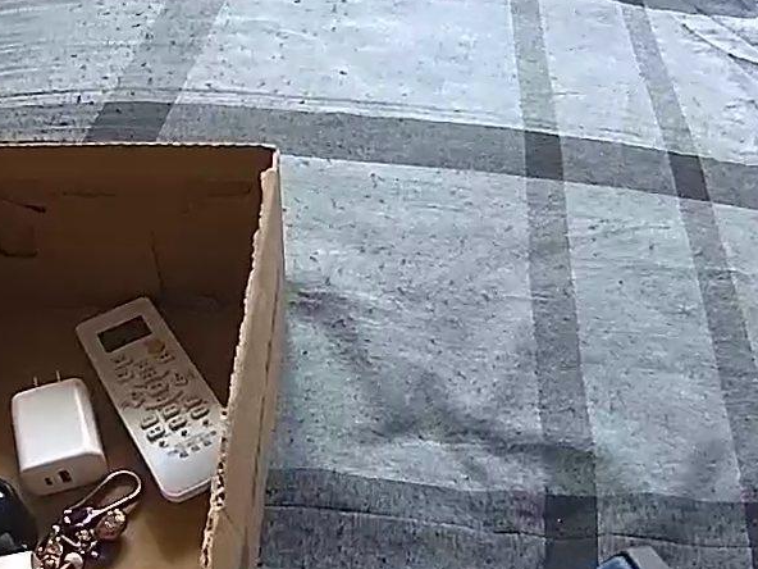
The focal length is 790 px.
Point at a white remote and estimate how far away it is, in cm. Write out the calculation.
Pixel: (156, 397)
Edge pixels: (120, 420), (201, 377)
Size in pixels = √((201 - 120)² + (420 - 377)²) = 92 px
Physical size ≈ 4.7 cm
Depth = focal length × physical size / size in pixels = 790 × 4.7 / 92 = 40.4 cm
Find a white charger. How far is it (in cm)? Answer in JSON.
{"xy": [54, 433], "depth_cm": 37.6}
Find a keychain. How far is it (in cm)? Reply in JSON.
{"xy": [86, 532], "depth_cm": 35.7}
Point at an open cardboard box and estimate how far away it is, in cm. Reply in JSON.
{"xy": [240, 465], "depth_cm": 29.3}
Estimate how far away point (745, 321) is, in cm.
43.5
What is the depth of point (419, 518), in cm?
37.0
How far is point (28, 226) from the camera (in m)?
0.430
